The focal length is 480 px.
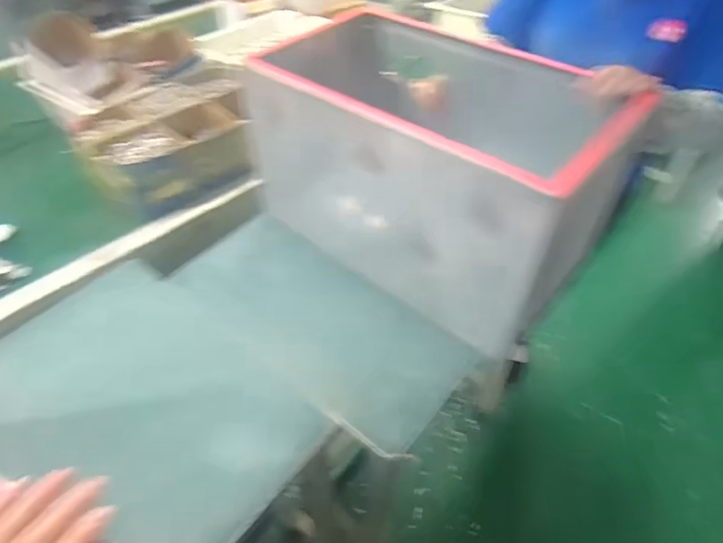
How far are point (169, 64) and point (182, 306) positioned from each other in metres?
0.647

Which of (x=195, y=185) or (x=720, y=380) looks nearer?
(x=195, y=185)

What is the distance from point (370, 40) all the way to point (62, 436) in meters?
0.842

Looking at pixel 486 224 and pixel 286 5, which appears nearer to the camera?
pixel 486 224

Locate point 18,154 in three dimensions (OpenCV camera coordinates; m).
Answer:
(-0.828, -0.281, 1.133)

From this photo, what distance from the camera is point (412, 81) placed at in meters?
0.898

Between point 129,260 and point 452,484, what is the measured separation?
1.027m

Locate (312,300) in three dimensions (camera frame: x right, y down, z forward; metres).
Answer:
(-0.091, 0.054, 0.876)

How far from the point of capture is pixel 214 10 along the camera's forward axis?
148.9 centimetres

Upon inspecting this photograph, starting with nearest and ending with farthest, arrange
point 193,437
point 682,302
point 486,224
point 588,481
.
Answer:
point 486,224 → point 193,437 → point 588,481 → point 682,302

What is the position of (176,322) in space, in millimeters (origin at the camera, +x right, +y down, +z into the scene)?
(-319, 88, 814)

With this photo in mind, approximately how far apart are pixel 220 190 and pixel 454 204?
55.6 centimetres

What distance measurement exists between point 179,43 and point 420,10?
0.803 metres

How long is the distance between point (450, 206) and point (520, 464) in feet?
3.308

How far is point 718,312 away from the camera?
5.852ft

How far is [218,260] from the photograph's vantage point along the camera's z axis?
2.909ft

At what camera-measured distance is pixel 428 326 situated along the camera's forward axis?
75.8 cm

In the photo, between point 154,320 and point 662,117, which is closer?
point 662,117

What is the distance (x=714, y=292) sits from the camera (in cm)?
181.6

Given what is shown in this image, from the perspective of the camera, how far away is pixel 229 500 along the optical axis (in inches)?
31.19

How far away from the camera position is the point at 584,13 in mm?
828

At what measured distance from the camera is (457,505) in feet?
4.253

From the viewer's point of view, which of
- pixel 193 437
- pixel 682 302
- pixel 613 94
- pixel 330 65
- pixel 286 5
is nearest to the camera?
pixel 613 94
